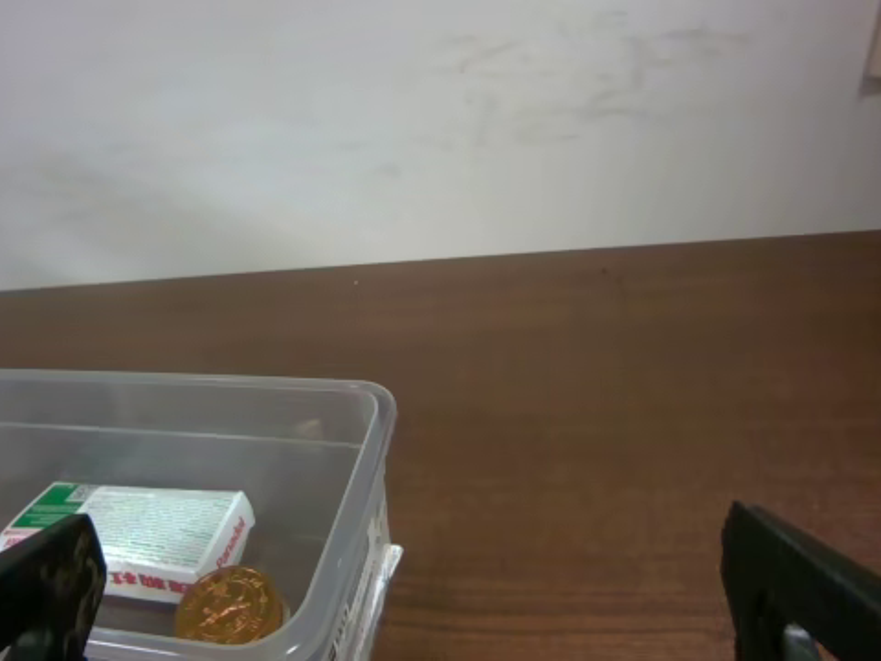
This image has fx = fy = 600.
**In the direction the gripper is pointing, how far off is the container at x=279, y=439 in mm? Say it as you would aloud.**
One hundred sixty-seven millimetres.

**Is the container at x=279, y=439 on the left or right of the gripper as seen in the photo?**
Left.

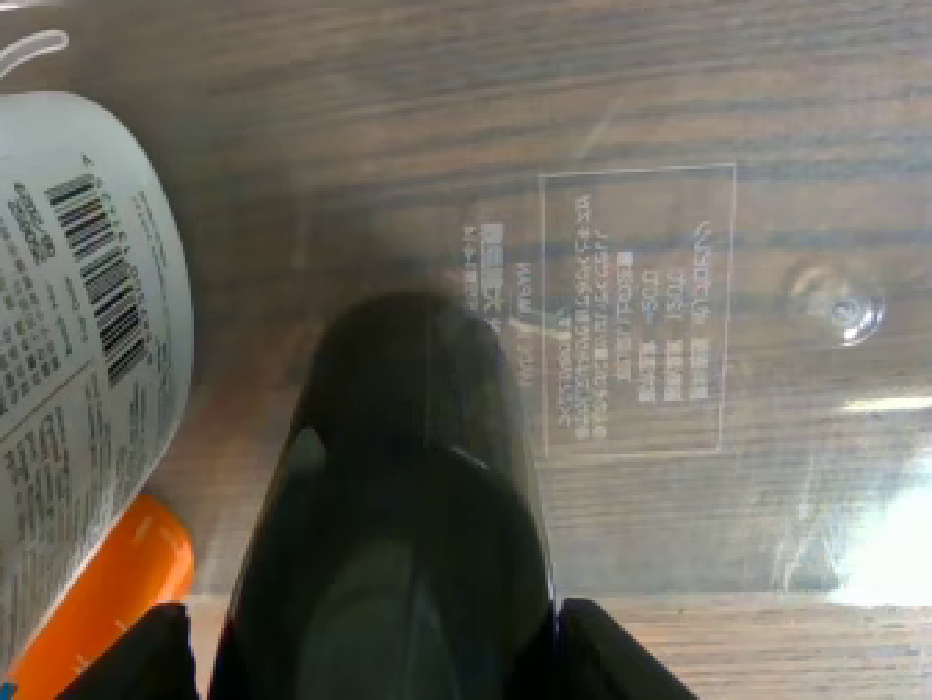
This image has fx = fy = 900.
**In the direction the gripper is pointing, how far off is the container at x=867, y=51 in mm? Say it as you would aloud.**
Sixty-five millimetres.

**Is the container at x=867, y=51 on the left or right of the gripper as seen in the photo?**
Right.

